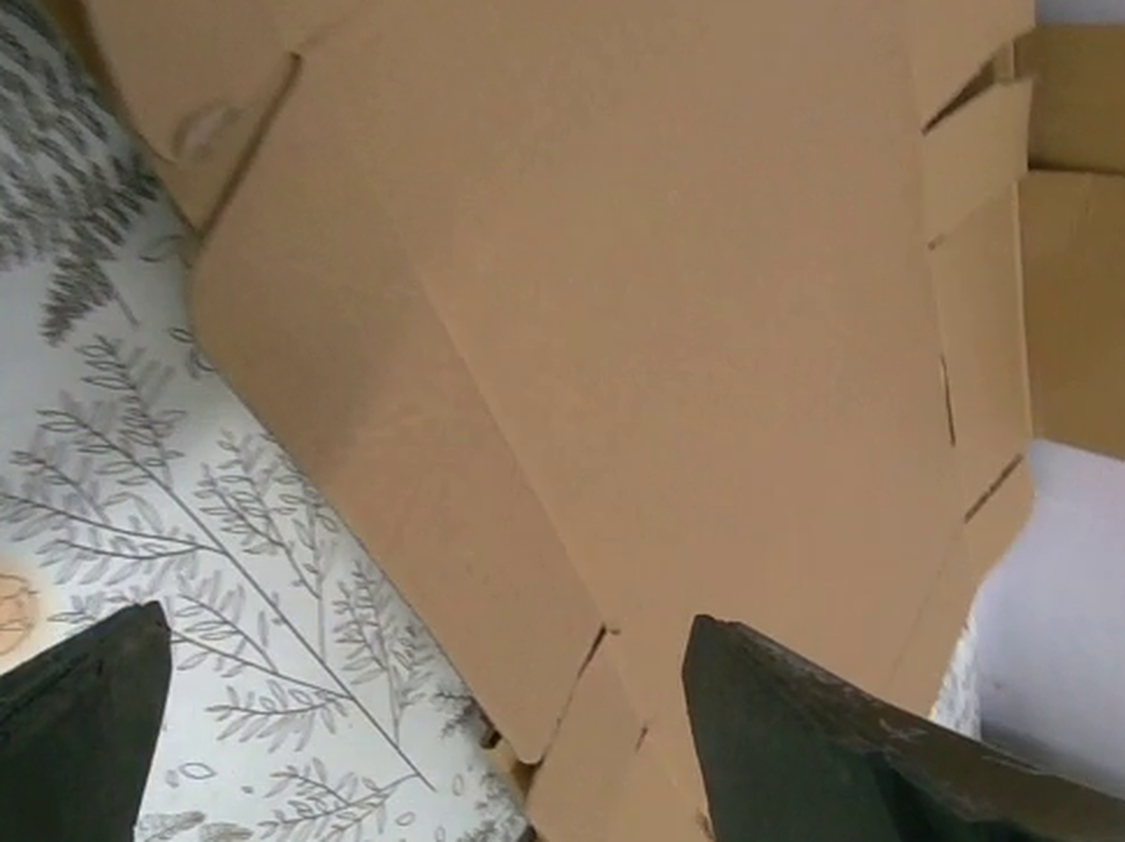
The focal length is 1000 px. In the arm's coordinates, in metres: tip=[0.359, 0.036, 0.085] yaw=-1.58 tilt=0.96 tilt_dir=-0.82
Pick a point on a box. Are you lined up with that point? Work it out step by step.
Box: at (664, 302)
Going straight down, the gripper lands at: (159, 538)
Gap right in the picture ≈ 0.158 m
Gap up in the picture ≈ 0.039 m
Picture right, in the arm's axes = (cos(yaw), sin(yaw)) = (cos(-1.58), sin(-1.58)) = (-0.009, -1.000)
Picture up, in the arm's axes = (-sin(yaw), cos(yaw)) = (1.000, -0.009)
Move = gap right · picture right + gap up · picture up = 0.158 · (-0.009, -1.000) + 0.039 · (1.000, -0.009) = (0.038, -0.158) m
Goal = tip + move = (0.359, 0.036) + (0.038, -0.158) = (0.397, -0.122) m
Length of the move = √(0.038² + (-0.158)²) = 0.163 m
Lined up (within 0.02 m)? 0.163 ≥ 0.02, so no
